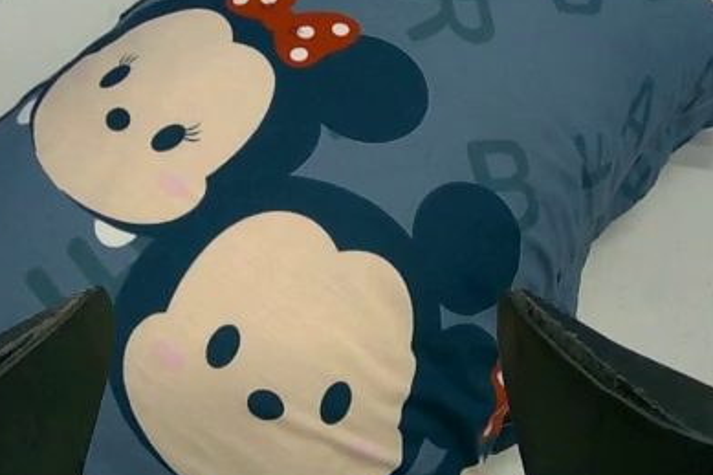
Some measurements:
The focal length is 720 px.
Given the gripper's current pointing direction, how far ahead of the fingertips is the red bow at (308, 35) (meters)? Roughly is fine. About 0.24 meters.
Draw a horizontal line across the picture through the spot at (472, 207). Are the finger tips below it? Yes.
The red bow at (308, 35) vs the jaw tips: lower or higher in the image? Higher.
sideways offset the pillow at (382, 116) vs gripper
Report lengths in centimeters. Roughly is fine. Right by 3 centimeters.
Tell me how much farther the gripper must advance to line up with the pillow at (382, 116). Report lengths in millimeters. About 199 millimeters.
